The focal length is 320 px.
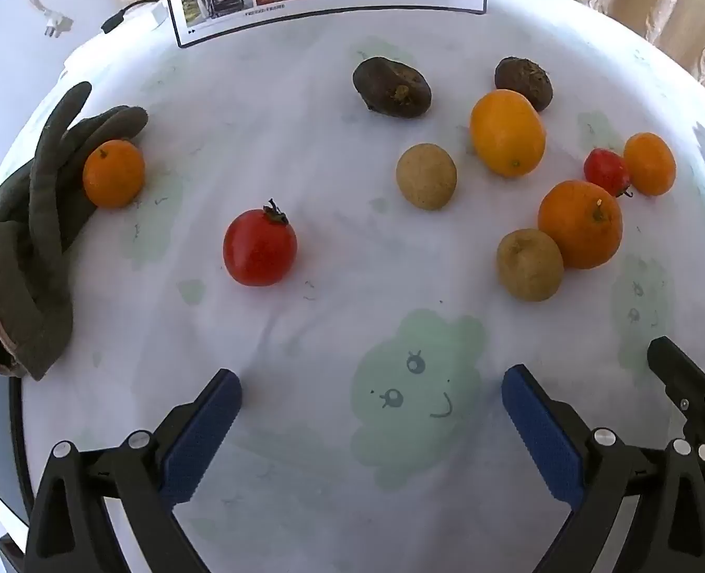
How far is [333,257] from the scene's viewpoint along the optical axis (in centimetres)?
12.9

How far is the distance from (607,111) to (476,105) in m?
0.141

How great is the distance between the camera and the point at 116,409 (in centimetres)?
11.3

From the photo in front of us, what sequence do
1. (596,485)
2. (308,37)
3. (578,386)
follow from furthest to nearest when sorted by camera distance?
(308,37), (578,386), (596,485)

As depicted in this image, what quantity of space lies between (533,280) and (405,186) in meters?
0.062

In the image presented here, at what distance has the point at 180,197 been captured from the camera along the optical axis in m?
0.146

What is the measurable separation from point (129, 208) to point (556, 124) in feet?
0.850

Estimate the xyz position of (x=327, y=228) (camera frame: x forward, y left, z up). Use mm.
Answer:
(133, 10, 24)

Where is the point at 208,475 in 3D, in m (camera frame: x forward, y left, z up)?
(0.103, 0.059, -0.076)

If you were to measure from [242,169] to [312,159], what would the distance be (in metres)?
0.036

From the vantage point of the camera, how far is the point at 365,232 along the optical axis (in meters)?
0.132

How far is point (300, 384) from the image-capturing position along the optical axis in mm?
114

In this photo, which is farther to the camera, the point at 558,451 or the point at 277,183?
the point at 277,183

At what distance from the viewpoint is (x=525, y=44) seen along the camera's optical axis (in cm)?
18.3

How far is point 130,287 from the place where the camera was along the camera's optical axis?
131 mm

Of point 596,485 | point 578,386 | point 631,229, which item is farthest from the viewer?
point 631,229

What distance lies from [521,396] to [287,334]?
0.086 m

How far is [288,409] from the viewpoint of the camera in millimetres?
111

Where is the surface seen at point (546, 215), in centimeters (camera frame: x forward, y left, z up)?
(11.1, -7.8, 2.9)

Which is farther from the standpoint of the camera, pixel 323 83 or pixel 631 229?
pixel 323 83

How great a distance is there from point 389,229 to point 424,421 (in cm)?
7.7

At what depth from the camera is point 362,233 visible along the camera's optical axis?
0.131 m

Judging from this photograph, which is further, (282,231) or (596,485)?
(282,231)
